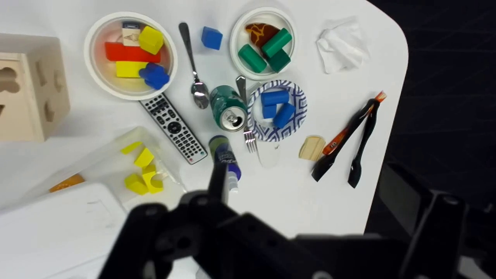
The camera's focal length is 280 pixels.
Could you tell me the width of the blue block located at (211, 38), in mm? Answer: 39 mm
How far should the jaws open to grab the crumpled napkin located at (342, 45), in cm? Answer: 10.7 cm
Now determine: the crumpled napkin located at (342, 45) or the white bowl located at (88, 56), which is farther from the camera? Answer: the crumpled napkin
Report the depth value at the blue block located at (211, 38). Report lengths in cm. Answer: 54.7 cm
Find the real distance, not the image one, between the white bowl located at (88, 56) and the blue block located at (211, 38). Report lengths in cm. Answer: 21.7 cm
